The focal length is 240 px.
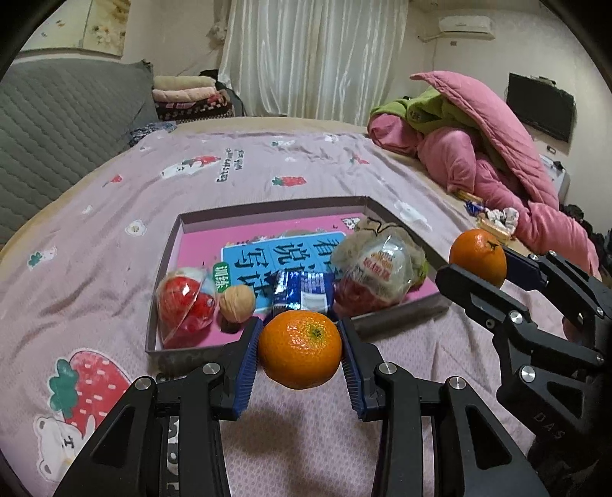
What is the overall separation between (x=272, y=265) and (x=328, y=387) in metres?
0.147

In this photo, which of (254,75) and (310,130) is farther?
(254,75)

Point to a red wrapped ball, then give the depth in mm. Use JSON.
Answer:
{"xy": [185, 306], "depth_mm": 155}

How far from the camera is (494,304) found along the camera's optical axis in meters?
0.080

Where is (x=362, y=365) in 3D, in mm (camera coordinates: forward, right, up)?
(82, 23, -39)

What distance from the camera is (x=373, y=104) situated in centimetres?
244.7

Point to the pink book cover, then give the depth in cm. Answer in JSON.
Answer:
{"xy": [267, 236], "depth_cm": 31.3}

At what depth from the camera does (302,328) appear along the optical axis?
0.098 metres

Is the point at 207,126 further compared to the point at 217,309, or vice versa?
the point at 207,126

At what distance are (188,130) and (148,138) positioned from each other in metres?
0.364

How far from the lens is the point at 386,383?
7.0cm

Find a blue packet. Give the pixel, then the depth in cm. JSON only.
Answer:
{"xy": [303, 290], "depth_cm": 19.8}

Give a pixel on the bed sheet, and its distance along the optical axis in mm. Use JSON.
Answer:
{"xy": [114, 213], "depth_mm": 322}

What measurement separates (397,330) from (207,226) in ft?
0.919

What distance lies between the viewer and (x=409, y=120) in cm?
78.6

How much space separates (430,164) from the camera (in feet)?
2.143

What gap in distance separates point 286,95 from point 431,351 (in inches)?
112.51

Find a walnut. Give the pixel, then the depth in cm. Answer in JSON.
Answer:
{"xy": [237, 303], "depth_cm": 18.6}

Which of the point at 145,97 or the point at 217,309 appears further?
the point at 145,97

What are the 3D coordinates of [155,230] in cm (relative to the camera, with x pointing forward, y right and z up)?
(30.4, -22.0, 4.7)

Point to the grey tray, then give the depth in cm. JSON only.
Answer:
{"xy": [267, 208], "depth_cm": 34.0}

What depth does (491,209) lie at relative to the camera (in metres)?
0.480

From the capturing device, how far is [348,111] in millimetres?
2485
